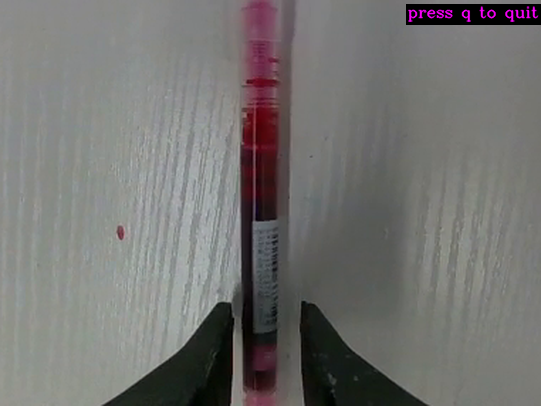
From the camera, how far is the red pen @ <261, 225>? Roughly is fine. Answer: Roughly 14 centimeters.
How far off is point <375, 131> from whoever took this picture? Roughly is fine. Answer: Roughly 14 centimeters from the viewpoint.
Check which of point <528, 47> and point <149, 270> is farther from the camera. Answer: It would be point <149, 270>.
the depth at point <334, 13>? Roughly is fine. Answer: Looks like 14 centimeters.
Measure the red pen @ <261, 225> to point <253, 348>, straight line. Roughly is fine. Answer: It comes to 3 centimeters.
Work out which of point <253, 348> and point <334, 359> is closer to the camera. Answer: That would be point <334, 359>.
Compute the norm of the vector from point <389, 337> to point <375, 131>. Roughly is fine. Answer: Estimated: 5 centimeters.
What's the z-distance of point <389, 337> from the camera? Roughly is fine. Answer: Somewhere near 15 centimeters.
